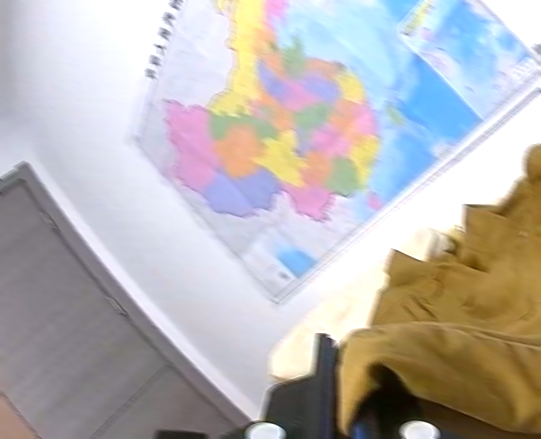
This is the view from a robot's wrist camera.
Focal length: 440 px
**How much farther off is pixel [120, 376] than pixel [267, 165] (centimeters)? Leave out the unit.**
69.1

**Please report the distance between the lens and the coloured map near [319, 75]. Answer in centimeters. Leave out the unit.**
76.1

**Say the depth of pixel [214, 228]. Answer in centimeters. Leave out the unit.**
123.9

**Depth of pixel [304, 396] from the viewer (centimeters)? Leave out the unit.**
9.4

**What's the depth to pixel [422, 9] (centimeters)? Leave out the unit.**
58.3

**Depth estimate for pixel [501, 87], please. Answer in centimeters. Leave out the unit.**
56.8

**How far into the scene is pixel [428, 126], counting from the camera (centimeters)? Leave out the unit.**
68.3

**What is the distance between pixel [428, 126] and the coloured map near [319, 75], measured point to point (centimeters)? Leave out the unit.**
21.4

